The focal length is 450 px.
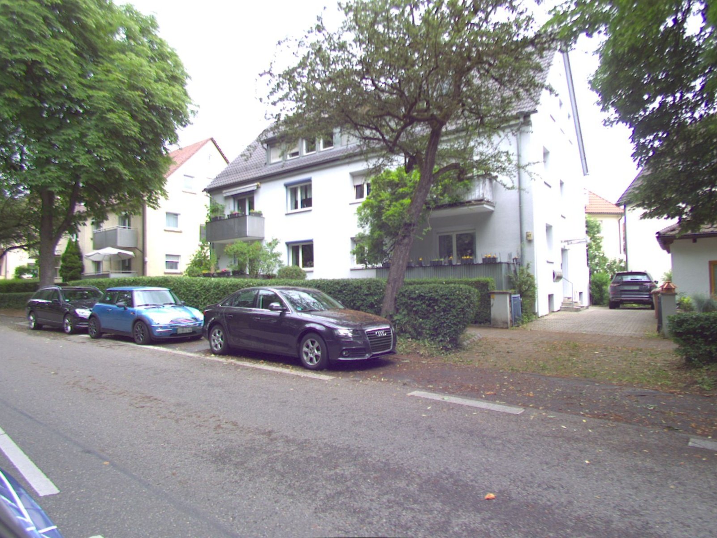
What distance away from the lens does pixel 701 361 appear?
688cm

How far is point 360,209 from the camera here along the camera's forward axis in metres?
15.9

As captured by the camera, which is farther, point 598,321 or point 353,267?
point 353,267

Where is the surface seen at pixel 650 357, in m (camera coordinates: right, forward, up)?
(5.29, 8.01, -1.55)

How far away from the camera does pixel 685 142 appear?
8.25m

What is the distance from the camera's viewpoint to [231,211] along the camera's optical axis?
24850 mm

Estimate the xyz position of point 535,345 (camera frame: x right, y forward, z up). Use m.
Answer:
(3.76, 9.43, -1.58)

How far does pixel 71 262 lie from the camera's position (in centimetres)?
3475

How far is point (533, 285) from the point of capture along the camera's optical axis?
1408 centimetres

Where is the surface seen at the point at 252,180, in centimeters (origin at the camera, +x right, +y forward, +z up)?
(-553, 2353, 453)

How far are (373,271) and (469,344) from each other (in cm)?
954

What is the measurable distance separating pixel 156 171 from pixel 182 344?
42.8 feet

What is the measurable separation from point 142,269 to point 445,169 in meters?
25.9

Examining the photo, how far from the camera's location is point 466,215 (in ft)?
54.8

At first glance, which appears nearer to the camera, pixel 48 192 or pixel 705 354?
pixel 705 354

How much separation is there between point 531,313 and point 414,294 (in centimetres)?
638

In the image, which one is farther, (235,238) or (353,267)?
(235,238)

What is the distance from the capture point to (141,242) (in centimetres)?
3056

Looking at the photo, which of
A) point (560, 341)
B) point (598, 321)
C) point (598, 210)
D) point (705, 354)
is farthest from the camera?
point (598, 210)

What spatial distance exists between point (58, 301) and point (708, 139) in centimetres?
1723

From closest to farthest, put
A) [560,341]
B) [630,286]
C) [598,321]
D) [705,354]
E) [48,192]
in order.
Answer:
[705,354]
[560,341]
[598,321]
[630,286]
[48,192]

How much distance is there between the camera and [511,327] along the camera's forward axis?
12764 mm

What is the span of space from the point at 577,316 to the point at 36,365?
50.2 ft
